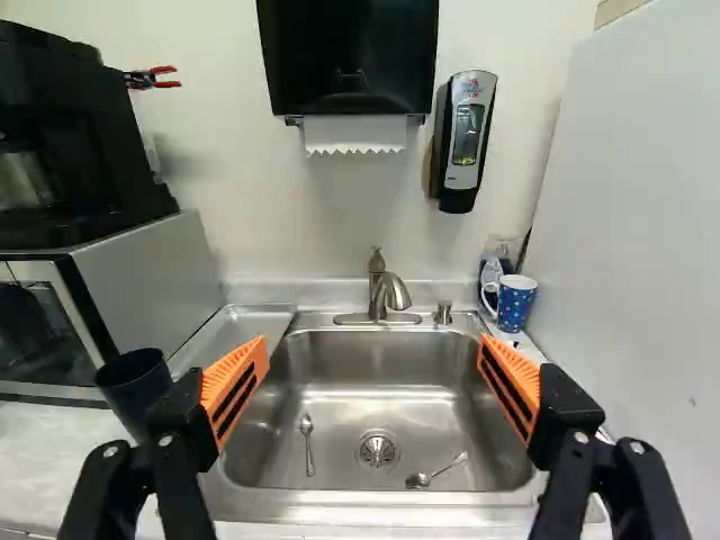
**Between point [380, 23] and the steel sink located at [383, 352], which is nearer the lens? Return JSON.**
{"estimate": "point [380, 23]"}

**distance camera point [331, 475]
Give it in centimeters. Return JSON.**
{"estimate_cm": 62.2}

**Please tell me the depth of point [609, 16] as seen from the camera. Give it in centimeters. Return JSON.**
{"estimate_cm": 49.4}

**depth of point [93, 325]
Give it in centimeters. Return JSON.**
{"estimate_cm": 44.4}

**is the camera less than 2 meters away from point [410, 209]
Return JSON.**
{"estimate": true}

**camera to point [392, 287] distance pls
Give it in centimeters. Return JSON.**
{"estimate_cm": 56.5}

